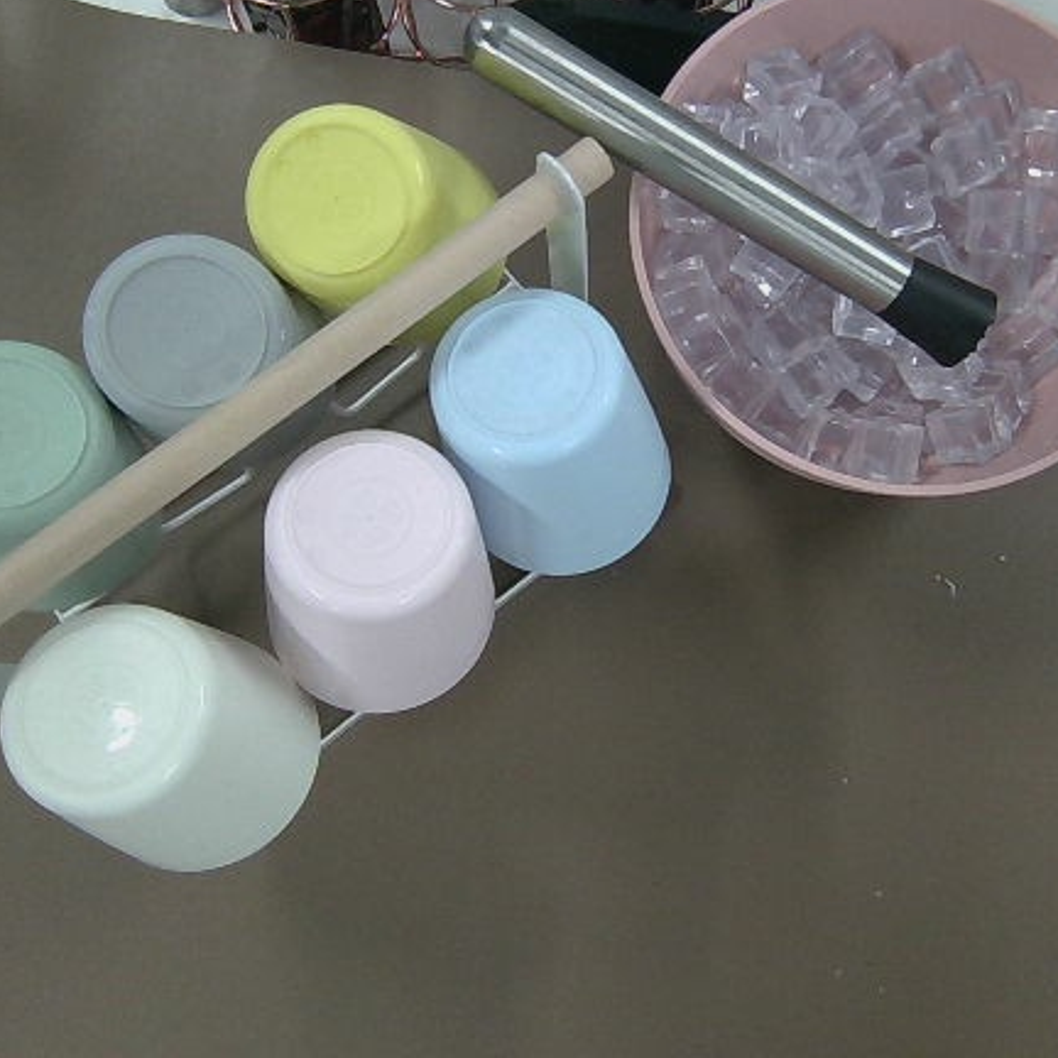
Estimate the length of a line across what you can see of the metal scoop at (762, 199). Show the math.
Physical span: about 20.4 cm
Edge pixels: (474, 19), (980, 336)
Apparent span = sqrt((980 - 474)^2 + (336 - 19)^2) = 597 px
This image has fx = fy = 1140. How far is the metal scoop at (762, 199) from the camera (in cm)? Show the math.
Depth = focal length * physical span / apparent span = 1140 * 20.4 / 597 = 39.0 cm
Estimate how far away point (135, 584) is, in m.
0.464
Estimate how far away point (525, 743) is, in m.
0.456
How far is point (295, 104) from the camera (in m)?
0.511
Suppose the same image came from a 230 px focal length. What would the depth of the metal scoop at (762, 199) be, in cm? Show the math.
Depth = focal length * physical span / apparent span = 230 * 20.4 / 597 = 7.9 cm
